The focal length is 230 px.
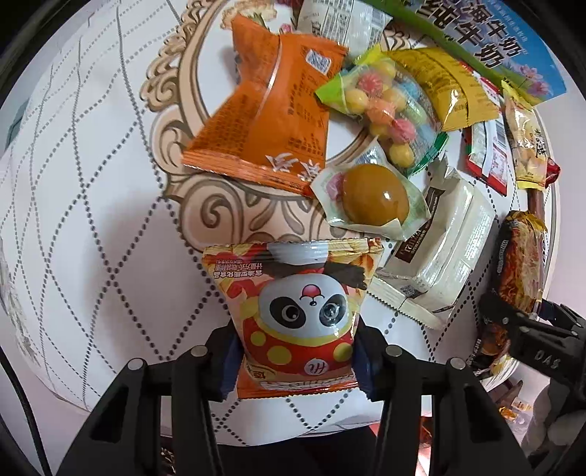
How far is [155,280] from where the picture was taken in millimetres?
142

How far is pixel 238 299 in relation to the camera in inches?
3.09

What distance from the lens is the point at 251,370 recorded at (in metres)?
0.082

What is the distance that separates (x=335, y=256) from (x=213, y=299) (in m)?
0.104

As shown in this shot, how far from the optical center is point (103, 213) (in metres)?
0.136

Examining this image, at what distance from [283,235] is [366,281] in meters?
0.084

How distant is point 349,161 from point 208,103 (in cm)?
12.6

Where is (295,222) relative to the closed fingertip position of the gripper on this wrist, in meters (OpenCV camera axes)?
(0.000, -0.053, 0.026)

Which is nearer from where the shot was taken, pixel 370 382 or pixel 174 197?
pixel 370 382

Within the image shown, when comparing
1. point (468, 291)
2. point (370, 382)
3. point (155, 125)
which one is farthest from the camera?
point (468, 291)

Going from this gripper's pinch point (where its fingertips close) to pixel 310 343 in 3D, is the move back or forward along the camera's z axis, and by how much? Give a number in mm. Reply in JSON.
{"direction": "back", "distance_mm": 53}

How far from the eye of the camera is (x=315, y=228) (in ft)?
0.517

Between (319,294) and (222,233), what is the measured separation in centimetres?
9.7

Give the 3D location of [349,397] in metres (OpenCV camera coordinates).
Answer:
(0.045, 0.124, 0.155)

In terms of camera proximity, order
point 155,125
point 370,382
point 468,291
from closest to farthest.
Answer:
1. point 370,382
2. point 155,125
3. point 468,291

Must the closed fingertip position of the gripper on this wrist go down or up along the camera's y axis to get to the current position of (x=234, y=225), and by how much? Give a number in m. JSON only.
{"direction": "up", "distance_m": 0.051}

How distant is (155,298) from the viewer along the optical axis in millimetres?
141

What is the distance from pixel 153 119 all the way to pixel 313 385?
8.74 inches

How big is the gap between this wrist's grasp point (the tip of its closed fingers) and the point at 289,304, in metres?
0.056

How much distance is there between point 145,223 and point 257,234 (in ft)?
0.286

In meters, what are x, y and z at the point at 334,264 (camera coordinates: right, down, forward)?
(0.014, 0.006, 0.079)

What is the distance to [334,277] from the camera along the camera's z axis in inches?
3.09

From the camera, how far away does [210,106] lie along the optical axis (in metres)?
0.150

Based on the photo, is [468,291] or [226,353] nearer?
[226,353]

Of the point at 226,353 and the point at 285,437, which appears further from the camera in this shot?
the point at 285,437

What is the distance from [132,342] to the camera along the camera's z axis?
0.444 feet

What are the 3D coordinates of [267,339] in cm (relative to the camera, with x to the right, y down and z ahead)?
(-1.0, 3.4, 7.8)
